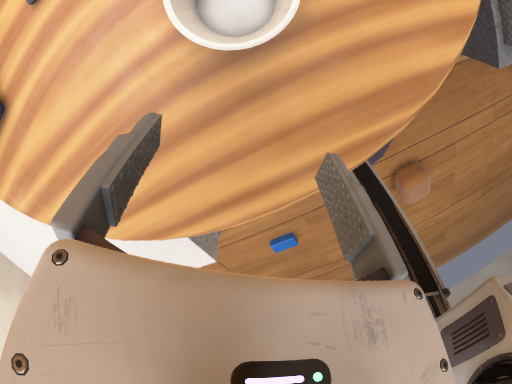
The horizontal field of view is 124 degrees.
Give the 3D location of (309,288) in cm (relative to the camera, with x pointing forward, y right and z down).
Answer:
(5.0, 1.2, 2.2)

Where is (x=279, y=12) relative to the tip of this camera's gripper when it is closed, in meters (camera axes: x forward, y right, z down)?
(-0.009, 0.024, -0.100)

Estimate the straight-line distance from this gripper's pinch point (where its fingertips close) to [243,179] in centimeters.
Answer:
13.3

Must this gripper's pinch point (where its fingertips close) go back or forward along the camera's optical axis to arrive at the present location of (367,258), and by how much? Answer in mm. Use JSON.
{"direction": "back", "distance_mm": 48}

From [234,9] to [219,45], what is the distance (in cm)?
7.6

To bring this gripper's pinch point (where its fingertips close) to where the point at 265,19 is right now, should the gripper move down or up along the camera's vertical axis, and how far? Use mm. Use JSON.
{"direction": "up", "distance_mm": 118}

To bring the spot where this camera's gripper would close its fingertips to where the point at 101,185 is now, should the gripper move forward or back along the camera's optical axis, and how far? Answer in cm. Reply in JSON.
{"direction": "back", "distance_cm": 7.2}

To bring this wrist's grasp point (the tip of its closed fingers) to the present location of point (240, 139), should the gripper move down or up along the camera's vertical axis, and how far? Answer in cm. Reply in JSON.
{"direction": "up", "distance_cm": 2.7}

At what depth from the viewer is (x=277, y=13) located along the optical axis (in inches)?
5.53

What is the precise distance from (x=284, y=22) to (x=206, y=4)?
9.1cm

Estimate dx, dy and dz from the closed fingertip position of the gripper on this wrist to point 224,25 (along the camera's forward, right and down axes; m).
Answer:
(0.021, -0.019, -0.113)

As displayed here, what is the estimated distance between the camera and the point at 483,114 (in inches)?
39.99

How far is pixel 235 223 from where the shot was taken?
1.057 feet

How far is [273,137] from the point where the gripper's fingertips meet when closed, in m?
0.107

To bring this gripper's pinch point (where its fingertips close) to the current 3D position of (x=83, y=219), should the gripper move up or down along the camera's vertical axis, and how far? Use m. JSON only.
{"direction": "down", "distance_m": 0.036}

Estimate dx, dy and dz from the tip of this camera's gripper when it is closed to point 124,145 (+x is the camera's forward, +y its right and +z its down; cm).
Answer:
(-5.2, -5.1, 0.7)

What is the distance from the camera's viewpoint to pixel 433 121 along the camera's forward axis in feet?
3.536

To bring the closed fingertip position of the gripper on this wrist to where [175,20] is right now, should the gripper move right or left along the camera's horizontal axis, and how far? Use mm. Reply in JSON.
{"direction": "left", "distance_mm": 39}

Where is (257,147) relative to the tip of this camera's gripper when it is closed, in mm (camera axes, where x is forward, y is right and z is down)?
(106, 9, -20)

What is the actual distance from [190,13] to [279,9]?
0.217ft
